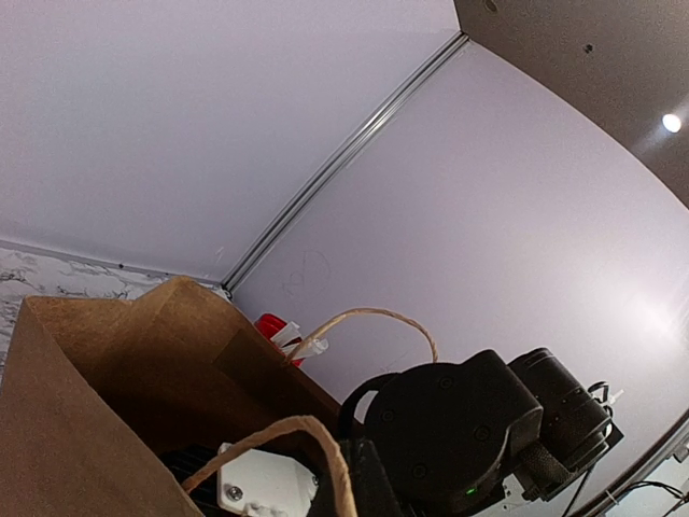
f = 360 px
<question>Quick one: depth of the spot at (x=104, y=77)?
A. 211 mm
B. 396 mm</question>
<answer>B</answer>
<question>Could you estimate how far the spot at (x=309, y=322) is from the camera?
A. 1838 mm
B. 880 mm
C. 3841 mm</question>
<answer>B</answer>
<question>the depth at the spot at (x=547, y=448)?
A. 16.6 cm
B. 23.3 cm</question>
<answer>A</answer>
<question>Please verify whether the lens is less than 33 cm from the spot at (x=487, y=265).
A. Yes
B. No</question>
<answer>B</answer>
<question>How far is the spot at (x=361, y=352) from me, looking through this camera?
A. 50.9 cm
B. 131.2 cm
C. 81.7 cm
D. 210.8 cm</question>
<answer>C</answer>
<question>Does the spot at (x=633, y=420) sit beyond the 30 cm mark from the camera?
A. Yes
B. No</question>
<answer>A</answer>
